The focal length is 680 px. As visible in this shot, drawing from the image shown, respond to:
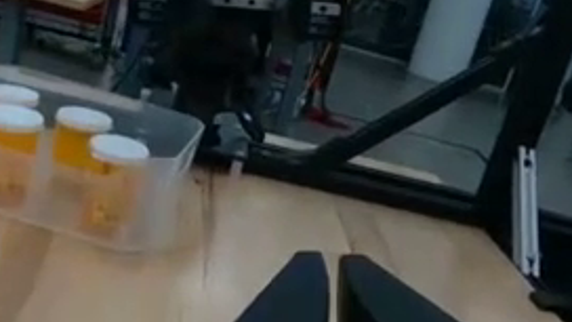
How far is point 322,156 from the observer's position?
82.0cm

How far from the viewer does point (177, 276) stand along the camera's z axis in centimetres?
51.8

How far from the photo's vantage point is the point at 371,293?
0.290 ft

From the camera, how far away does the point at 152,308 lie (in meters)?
0.470

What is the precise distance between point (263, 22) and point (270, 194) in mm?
218

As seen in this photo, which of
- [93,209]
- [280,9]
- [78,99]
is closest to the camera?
[93,209]

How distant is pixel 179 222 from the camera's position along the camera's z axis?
0.615 m

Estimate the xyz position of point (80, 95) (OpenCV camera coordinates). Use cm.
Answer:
(-20.7, -6.5, 68.4)

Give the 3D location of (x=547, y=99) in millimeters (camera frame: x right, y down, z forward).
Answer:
(298, -69, 782)

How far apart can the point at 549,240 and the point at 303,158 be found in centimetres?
32.5

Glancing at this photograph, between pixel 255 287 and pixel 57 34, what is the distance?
3801mm

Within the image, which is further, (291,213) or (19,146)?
(291,213)

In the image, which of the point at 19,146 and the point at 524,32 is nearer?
the point at 19,146

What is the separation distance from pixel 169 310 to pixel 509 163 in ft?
1.644

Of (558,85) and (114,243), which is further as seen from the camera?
(558,85)

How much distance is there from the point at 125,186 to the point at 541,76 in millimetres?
498

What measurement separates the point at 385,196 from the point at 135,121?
1.044ft

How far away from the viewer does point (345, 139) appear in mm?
817

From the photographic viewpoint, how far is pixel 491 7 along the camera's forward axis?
5.095 meters

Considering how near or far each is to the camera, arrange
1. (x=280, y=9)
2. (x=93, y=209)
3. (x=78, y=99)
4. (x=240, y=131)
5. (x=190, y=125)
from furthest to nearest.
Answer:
(x=240, y=131) > (x=78, y=99) > (x=190, y=125) > (x=280, y=9) > (x=93, y=209)

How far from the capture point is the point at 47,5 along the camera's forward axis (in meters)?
2.242

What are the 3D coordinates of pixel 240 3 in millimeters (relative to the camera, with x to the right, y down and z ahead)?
(-39, -133, 578)

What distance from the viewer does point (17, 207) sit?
1.739ft
